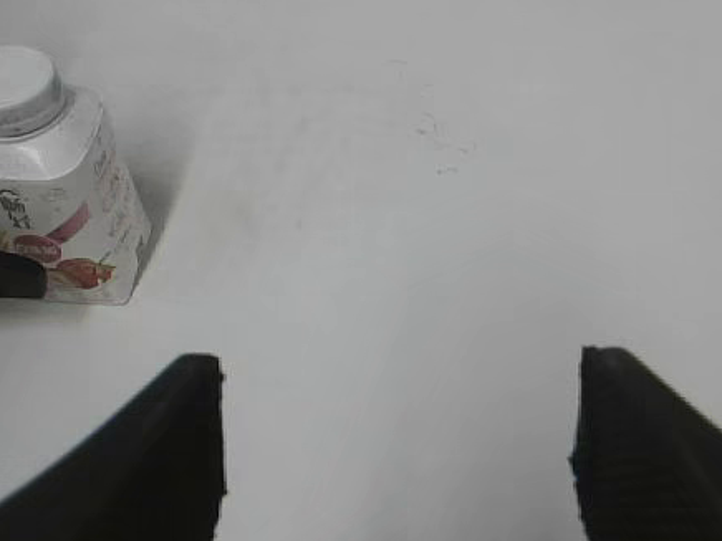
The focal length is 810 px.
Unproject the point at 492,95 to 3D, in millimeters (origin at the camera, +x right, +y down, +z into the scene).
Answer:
(79, -106, 483)

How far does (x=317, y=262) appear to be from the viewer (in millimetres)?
416

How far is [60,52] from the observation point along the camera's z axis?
0.518m

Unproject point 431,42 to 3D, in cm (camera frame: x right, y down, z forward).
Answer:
(4.5, -14.6, 51.2)

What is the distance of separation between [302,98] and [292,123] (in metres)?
0.021

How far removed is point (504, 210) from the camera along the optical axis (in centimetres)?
43.1

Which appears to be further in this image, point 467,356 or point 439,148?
point 439,148

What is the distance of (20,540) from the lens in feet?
0.250

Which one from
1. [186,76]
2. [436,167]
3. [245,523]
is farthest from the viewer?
[186,76]

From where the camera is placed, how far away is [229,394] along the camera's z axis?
0.375 meters

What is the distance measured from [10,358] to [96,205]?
0.095 metres

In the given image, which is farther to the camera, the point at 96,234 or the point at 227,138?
the point at 227,138

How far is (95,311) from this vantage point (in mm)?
405

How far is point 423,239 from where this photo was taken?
0.422 m

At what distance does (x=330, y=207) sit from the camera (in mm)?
437

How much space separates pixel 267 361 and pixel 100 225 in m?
0.096

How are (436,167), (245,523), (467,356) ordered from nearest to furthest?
(245,523) < (467,356) < (436,167)

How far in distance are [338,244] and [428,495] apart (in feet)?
0.458

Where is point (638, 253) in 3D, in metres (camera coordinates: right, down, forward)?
(0.143, -0.008, 0.412)

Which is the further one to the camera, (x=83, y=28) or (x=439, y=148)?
(x=83, y=28)

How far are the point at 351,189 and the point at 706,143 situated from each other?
0.671 ft

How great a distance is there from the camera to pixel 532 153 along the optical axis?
455 mm

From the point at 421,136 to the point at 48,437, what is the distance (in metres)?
0.247
